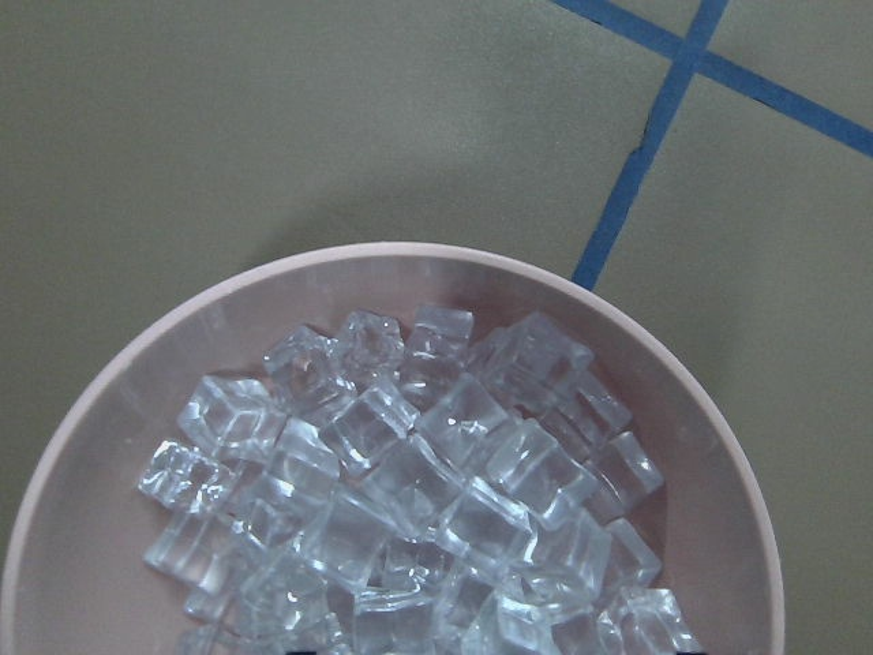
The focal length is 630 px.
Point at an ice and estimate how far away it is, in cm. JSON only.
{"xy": [232, 419], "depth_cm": 20.5}
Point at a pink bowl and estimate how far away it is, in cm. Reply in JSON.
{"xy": [79, 590], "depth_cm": 18.2}
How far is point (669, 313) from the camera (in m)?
0.262
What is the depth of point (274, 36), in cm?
25.6
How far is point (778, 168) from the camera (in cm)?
26.3
